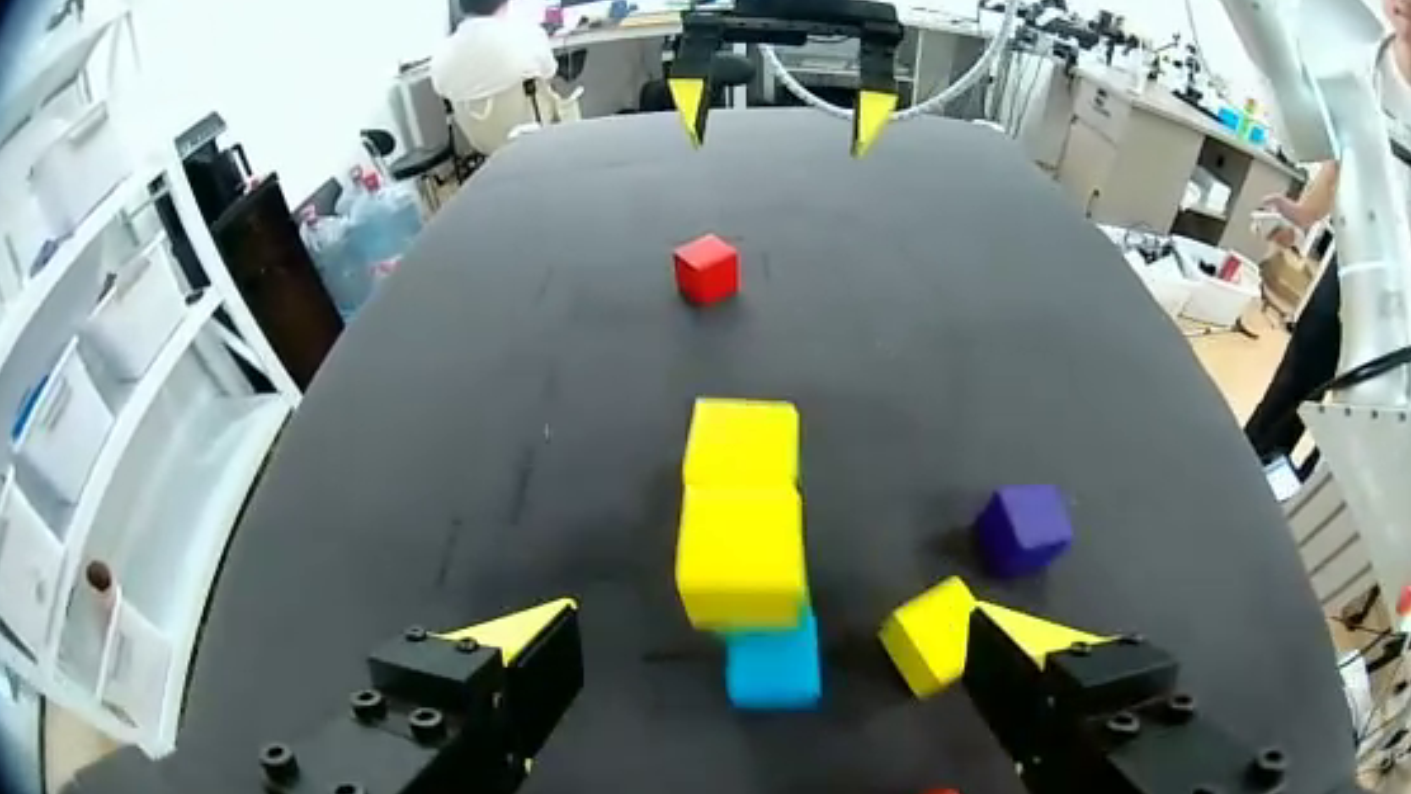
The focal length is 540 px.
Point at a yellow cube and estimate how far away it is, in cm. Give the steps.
Location: (742, 579)
Edge pixels: (678, 558), (803, 558)
Apparent span = 803 − 678 = 125 px
Actual span ≈ 3.1 cm
Distance from the camera = focal length × actual span ÷ apparent span = 540 × 3.1 ÷ 125 = 13.4 cm
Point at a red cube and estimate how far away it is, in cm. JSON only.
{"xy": [709, 265], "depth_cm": 32.2}
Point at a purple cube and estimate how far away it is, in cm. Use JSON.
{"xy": [1026, 528], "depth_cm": 20.0}
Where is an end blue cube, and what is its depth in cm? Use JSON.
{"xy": [772, 668], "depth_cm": 16.4}
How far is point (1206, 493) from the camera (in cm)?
24.3
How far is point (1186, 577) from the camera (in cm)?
20.9
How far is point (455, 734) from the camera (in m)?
0.055
